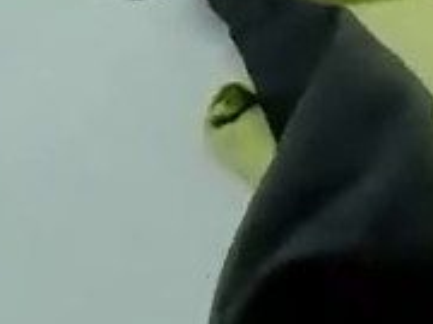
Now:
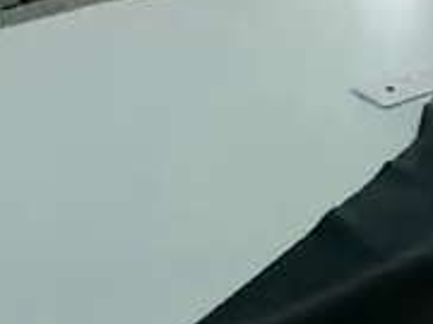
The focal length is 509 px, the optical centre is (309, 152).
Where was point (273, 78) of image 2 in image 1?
out of view
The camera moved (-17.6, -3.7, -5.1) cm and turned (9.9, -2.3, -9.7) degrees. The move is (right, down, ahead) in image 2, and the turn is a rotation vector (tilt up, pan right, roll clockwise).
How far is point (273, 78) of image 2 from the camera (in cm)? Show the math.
Same point in image 1: out of view, so can't triangulate
Depth by eye ≈ 53.2 cm
